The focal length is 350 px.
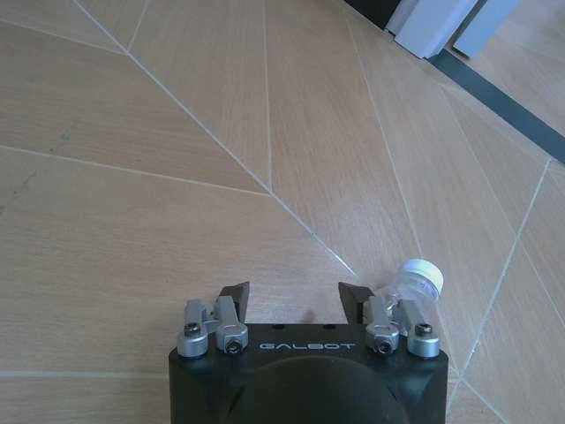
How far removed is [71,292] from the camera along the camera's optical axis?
7.96 inches

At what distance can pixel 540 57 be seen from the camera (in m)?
0.87

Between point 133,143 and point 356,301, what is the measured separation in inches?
8.44

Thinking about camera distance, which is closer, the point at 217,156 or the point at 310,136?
the point at 217,156

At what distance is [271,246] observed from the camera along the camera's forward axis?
270mm

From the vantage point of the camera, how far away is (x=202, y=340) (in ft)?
0.42

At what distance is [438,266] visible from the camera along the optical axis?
0.32 metres

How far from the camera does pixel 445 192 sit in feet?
1.28

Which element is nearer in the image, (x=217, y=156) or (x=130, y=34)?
(x=217, y=156)

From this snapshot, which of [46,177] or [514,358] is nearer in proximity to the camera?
[46,177]

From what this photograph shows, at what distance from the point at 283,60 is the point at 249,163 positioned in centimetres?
19.6

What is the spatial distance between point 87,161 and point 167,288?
11.6 centimetres

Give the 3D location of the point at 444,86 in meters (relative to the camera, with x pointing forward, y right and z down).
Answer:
(0.560, 0.272, -0.211)

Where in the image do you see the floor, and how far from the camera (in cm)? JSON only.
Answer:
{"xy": [177, 203], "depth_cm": 26.2}

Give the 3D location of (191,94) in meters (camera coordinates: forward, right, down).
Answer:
(0.338, -0.085, -0.119)

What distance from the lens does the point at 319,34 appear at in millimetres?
513

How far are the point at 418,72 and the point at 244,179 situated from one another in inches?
16.27

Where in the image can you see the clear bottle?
(415, 279)

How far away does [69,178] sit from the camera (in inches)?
9.53
